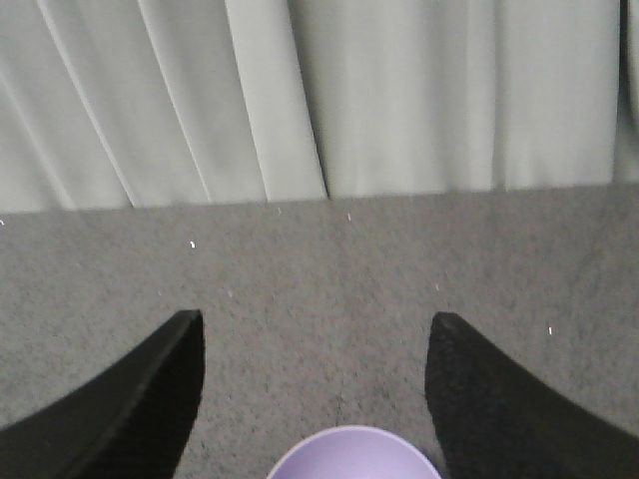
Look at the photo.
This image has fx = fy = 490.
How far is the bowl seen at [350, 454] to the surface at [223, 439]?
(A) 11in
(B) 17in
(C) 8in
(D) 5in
D
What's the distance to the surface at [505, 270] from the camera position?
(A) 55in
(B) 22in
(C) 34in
B
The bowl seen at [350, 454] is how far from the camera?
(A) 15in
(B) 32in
A
